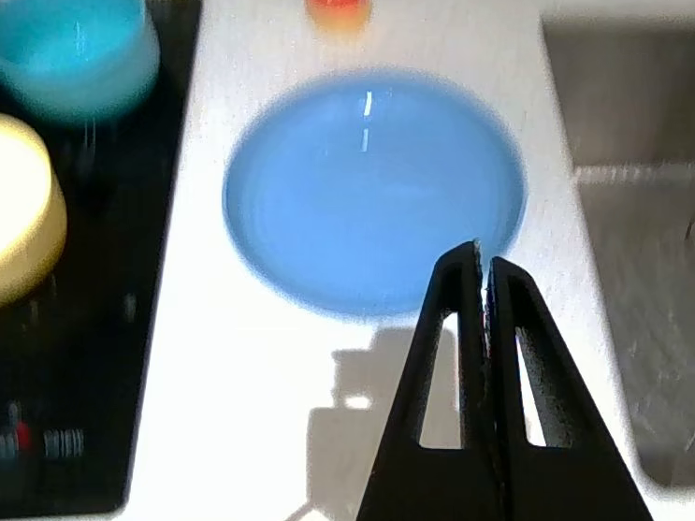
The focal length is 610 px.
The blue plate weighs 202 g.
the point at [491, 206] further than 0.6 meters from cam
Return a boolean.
False
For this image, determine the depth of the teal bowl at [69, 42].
0.503 meters.
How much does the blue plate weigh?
202 g
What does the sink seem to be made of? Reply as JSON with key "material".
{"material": "metal"}
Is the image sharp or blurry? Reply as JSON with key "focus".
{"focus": "blurry"}
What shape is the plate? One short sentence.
The plate is round.
